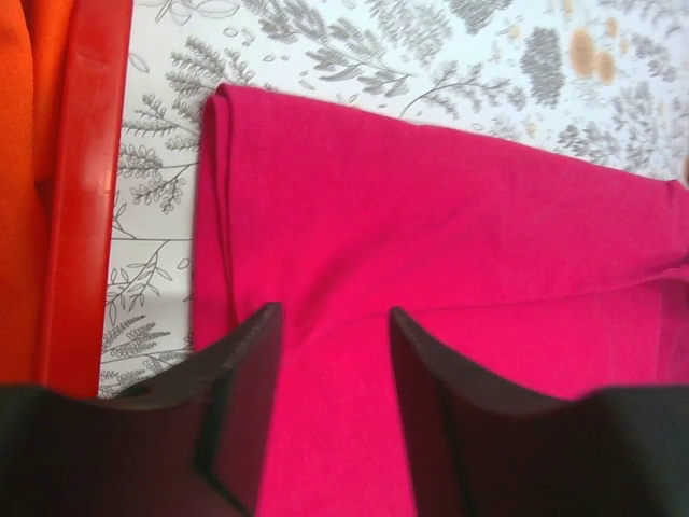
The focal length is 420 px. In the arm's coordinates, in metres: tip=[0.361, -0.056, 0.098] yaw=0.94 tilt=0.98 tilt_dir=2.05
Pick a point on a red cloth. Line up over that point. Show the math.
Red cloth: at (542, 261)
Where the gripper would land: (253, 294)
Offset right in the picture ≈ 0.243 m
Offset up in the picture ≈ 0.014 m
Picture right, in the arm's axes = (cos(yaw), sin(yaw)) = (cos(0.94), sin(0.94)) = (0.590, 0.808)
Picture up, in the arm's axes = (-sin(yaw), cos(yaw)) = (-0.808, 0.590)
Move = offset right · picture right + offset up · picture up = 0.243 · (0.590, 0.808) + 0.014 · (-0.808, 0.590) = (0.132, 0.205) m
New position = tip + move = (0.361, -0.056) + (0.132, 0.205) = (0.493, 0.149) m
Length of the move = √(0.132² + 0.205²) = 0.244 m
Lined up before the move (within 0.02 m)? 0.244 ≥ 0.02, so no
